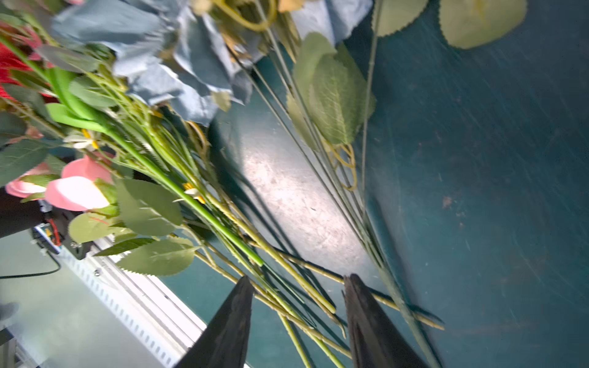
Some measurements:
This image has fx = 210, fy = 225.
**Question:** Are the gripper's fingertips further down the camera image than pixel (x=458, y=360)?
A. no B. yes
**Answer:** A

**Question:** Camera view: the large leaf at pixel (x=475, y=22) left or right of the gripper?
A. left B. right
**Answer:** B

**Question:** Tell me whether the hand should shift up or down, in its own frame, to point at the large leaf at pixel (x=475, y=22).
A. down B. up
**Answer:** B

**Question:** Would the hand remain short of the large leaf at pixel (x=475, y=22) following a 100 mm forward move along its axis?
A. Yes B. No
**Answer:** B

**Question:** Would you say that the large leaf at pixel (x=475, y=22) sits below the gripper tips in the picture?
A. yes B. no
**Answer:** B

